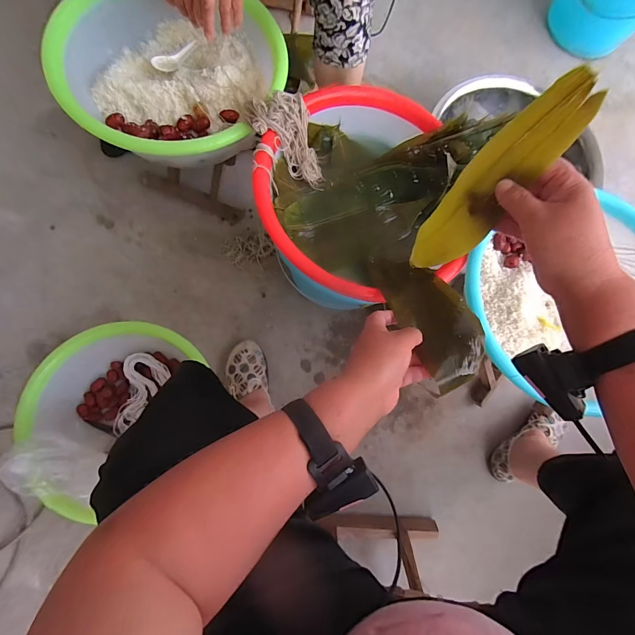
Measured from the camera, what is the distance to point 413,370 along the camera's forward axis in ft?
1.27

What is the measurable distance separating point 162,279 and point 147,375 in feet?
0.79

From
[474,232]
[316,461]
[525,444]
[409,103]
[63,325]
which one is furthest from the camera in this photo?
[63,325]

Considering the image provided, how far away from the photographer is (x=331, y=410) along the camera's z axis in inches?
11.74

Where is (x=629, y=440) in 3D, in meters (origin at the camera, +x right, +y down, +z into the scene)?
(0.255, 0.100, 0.275)

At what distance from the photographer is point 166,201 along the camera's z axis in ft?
2.90

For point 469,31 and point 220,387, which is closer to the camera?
point 220,387

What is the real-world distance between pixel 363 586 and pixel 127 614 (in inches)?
12.90

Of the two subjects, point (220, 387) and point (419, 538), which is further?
point (419, 538)

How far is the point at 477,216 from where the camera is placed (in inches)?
14.22

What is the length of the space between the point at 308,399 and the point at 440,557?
2.206ft

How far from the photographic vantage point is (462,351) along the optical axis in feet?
1.26

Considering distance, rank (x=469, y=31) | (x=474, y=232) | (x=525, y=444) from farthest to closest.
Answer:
(x=469, y=31), (x=525, y=444), (x=474, y=232)

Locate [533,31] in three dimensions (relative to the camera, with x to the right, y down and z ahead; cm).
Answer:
(72.8, -96.1, 113.0)

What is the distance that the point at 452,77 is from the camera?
107.3 centimetres

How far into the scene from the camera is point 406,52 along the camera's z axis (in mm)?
1116

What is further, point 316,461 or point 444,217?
point 444,217

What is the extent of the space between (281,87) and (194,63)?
27.3 centimetres

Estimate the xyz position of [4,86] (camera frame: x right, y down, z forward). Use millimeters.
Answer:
(-978, -722, 1049)

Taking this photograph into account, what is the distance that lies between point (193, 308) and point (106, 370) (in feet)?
0.78

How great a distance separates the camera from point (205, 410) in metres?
0.47

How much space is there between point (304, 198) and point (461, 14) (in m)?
1.08

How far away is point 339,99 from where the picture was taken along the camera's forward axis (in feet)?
1.89
